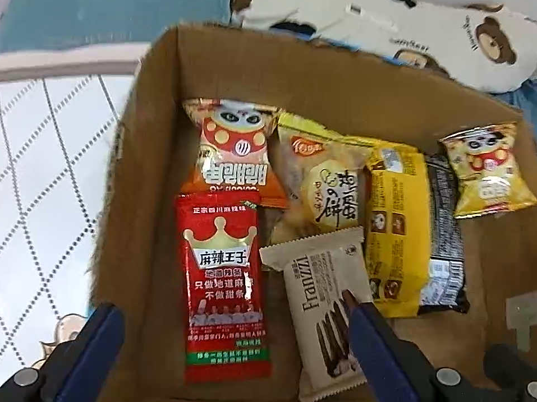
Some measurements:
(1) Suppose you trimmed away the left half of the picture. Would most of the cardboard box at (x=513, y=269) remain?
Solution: yes
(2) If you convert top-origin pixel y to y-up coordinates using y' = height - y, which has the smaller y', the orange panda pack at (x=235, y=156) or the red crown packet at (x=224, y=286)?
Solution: the red crown packet
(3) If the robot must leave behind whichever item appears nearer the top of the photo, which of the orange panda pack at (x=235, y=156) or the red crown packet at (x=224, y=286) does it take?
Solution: the red crown packet
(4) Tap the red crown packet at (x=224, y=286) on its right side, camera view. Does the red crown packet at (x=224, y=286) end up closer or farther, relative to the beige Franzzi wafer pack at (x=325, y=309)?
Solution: farther
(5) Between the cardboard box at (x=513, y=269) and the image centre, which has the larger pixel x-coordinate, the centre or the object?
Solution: the object
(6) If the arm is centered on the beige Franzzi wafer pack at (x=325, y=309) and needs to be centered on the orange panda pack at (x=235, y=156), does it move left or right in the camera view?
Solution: left
